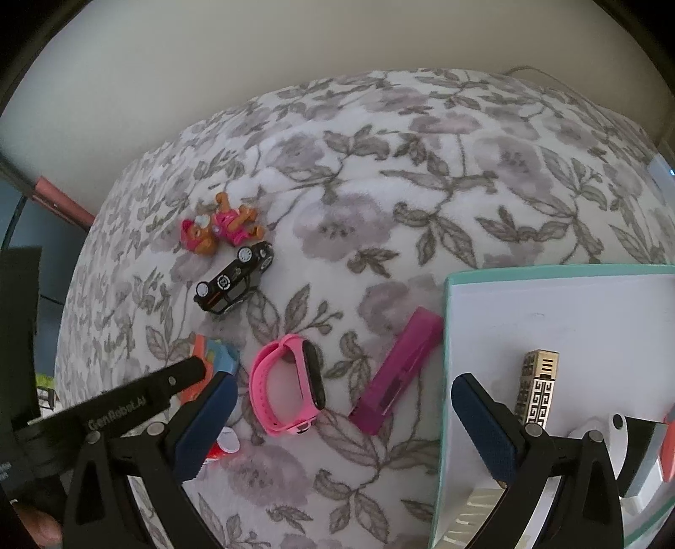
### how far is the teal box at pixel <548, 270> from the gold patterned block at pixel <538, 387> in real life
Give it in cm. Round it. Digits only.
6

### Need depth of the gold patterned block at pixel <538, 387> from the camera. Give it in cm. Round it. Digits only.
10

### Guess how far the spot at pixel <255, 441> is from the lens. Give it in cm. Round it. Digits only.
16

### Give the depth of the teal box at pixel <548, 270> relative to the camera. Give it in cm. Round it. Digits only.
11

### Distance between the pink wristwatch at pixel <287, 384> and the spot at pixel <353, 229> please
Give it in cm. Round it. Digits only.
12

